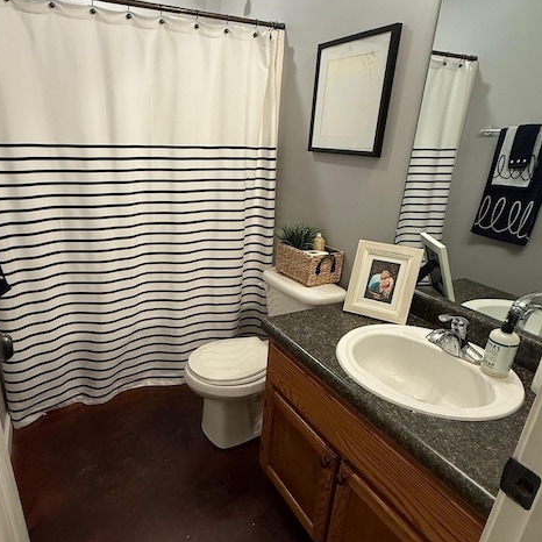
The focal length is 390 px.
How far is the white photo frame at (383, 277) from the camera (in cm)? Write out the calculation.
Edges: (395, 244), (377, 320)
Real size ≈ 29.2 cm
Size in the image = √((395 - 377)² + (320 - 244)²) = 78 px
Distance from the camera = focal length · real size / size in the image = 390 · 29.2 / 78 = 146.0 cm
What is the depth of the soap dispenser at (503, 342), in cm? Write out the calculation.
Edges: (513, 307), (490, 376)
Real size ≈ 19.9 cm
Size in the image = √((513 - 490)² + (376 - 307)²) = 73 px
Distance from the camera = focal length · real size / size in the image = 390 · 19.9 / 73 = 106.3 cm
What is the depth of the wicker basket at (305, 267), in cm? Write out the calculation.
Edges: (274, 261), (342, 272)
Real size ≈ 30.3 cm
Size in the image = √((342 - 274)² + (272 - 261)²) = 69 px
Distance from the camera = focal length · real size / size in the image = 390 · 30.3 / 69 = 171.3 cm
